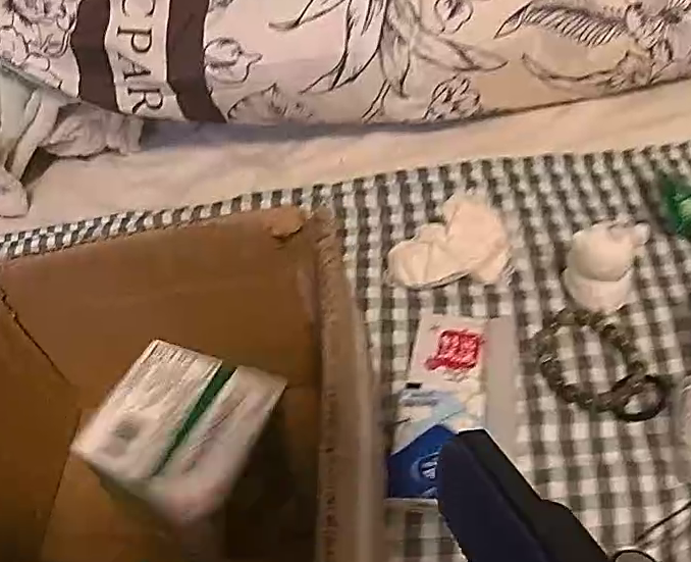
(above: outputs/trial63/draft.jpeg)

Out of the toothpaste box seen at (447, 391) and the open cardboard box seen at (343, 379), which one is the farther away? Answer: The toothpaste box
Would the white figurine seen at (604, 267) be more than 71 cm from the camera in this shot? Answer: No
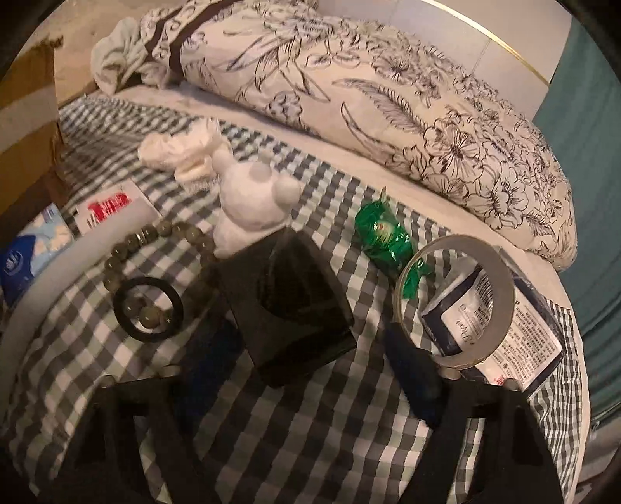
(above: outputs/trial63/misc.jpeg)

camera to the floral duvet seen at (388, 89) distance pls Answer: About 24.2 cm
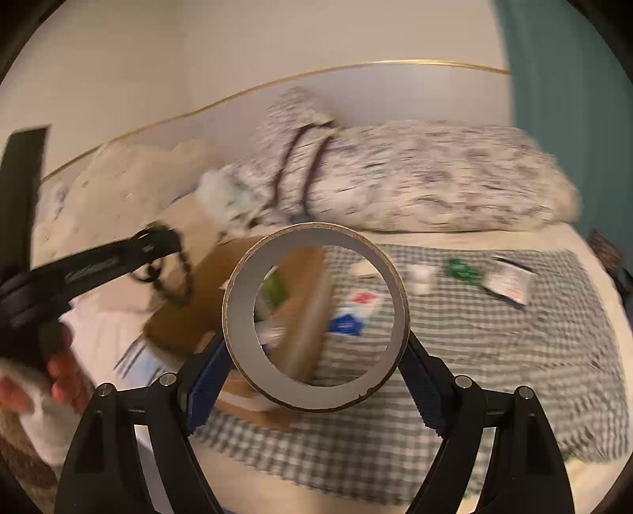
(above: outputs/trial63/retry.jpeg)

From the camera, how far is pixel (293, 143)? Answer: About 68.0 cm
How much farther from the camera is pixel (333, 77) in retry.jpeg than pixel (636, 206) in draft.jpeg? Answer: 57.0 cm
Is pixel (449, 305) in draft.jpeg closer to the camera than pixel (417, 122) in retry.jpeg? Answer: Yes
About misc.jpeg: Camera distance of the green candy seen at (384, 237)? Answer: About 15.8 cm
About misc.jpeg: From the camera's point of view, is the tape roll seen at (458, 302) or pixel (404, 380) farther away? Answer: The tape roll seen at (458, 302)
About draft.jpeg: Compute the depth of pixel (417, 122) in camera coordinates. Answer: About 59.9 cm
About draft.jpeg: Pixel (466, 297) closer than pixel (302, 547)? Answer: No
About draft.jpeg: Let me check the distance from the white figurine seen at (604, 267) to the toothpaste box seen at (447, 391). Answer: About 12.9 cm
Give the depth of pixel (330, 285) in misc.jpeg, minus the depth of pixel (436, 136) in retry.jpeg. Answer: -59.1 cm
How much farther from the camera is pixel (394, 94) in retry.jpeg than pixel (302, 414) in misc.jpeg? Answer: 89.8 cm
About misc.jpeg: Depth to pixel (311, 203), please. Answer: About 20.3 cm
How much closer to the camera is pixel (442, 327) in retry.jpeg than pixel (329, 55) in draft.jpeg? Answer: 13.7 cm
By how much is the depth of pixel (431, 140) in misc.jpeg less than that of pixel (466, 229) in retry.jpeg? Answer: 31.9 cm
